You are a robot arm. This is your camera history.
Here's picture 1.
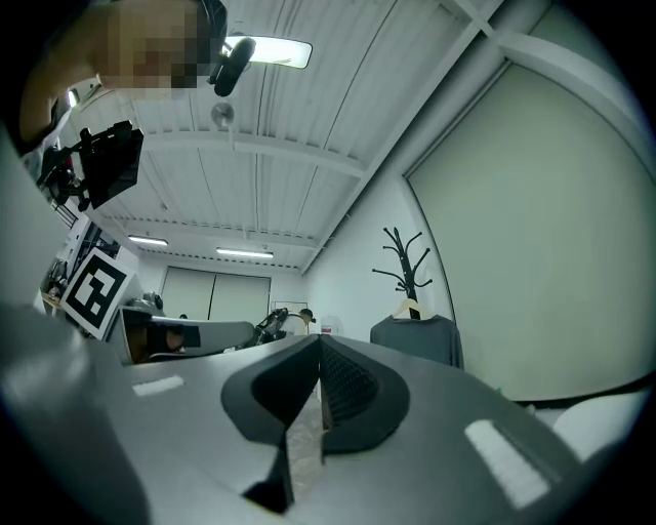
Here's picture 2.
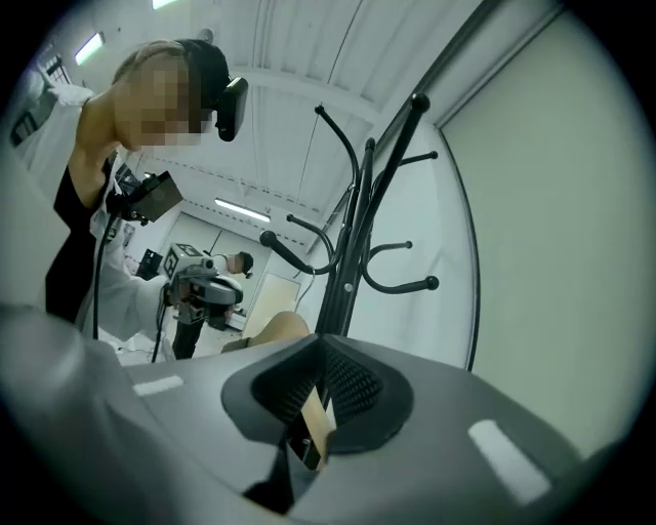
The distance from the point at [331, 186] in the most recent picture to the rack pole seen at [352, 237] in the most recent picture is 2.10 m.
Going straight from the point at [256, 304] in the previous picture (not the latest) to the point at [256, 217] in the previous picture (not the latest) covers 2.88 m.
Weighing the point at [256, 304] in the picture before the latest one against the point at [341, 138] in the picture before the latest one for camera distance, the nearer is the point at [341, 138] in the picture before the latest one.
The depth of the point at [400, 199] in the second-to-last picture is 1.34 m.
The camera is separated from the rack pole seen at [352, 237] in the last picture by 0.25 m.
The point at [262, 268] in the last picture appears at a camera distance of 4.23 m.
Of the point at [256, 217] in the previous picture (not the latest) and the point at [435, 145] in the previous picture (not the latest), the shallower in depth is the point at [435, 145] in the previous picture (not the latest).
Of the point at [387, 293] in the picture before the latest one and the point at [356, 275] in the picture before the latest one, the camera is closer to the point at [387, 293] in the picture before the latest one.
